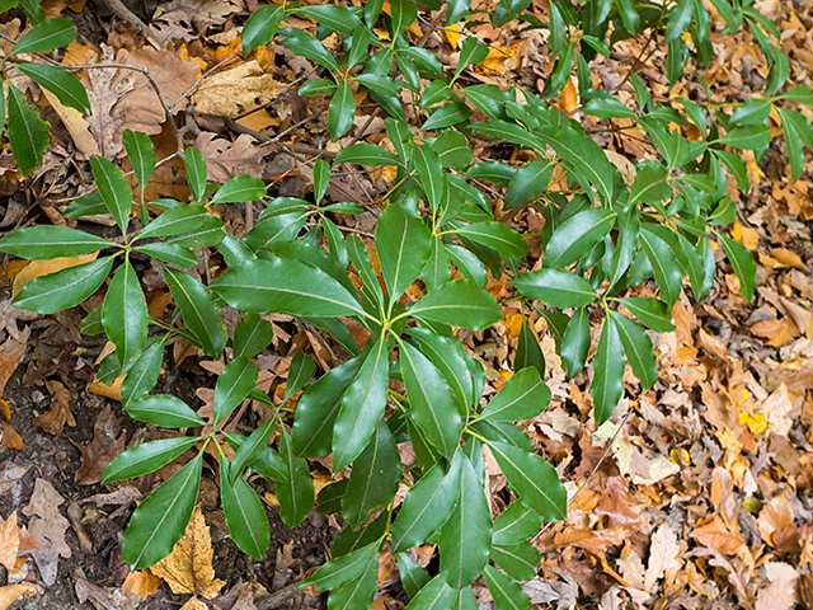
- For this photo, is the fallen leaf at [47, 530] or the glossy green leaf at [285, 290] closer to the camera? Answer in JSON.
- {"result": "glossy green leaf"}
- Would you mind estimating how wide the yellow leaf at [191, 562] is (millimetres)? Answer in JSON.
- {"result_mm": 58}
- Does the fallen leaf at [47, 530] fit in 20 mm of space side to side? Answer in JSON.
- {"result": false}
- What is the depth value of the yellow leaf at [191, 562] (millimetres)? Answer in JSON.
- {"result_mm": 721}
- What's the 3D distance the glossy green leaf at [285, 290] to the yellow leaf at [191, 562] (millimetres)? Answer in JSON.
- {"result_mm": 359}
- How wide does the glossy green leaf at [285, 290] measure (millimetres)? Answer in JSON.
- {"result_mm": 32}
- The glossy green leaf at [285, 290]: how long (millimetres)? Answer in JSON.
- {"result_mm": 91}
